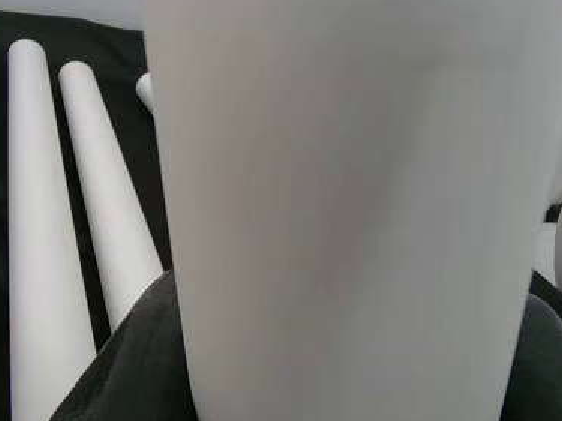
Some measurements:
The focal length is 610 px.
what is distance of the point at (36, 33) to the camera
(in mm) A rough figure will do. Write numbers in words.
Answer:
four hundred ninety millimetres
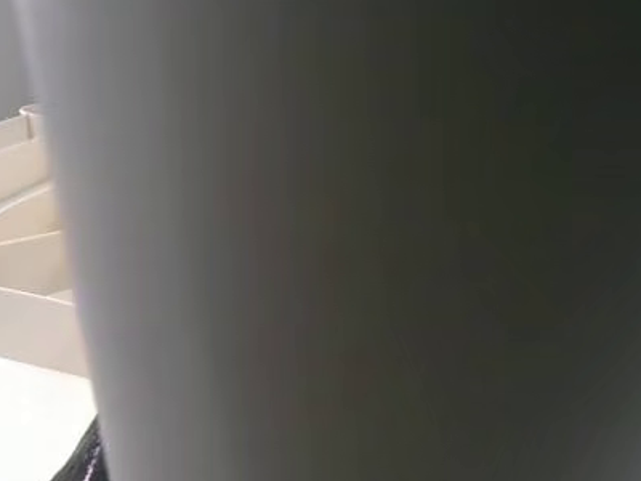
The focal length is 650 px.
what is distance of the leg at (393, 299) to the camera
(in mm) A rough figure will do. Write numbers in words.
Answer:
sixty-two millimetres
